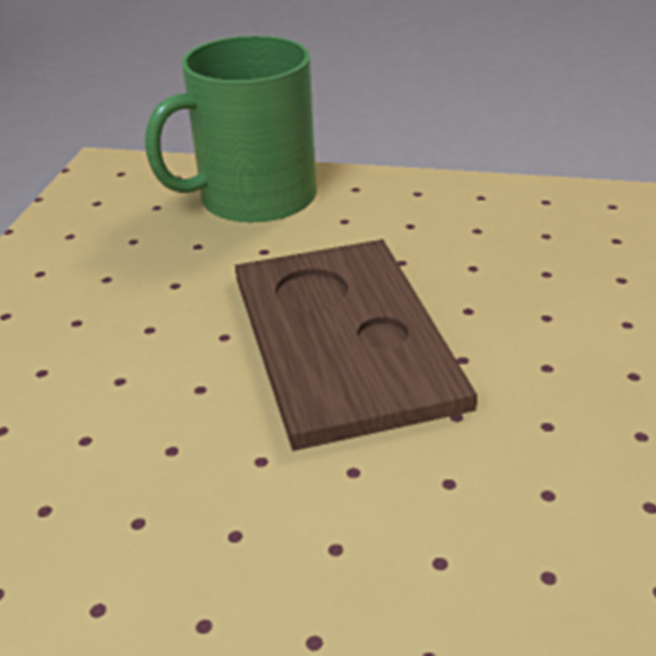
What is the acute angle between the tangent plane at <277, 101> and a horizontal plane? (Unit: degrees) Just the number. 90
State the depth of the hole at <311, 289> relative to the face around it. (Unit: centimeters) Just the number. 0.5
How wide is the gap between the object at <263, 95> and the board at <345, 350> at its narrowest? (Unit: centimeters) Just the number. 6.2
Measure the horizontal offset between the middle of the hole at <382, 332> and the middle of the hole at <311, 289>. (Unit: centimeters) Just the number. 5.8
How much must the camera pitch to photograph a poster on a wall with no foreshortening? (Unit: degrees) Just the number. 38
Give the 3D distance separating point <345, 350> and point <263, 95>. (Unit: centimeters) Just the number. 18.1
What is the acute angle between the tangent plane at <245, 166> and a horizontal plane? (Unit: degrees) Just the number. 90
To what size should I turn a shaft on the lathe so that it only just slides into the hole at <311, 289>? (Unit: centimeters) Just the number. 4.3
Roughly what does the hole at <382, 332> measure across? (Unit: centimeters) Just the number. 2.8
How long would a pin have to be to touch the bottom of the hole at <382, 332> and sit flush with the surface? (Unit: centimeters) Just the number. 0.5
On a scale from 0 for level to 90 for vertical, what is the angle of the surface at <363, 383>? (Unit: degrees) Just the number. 0
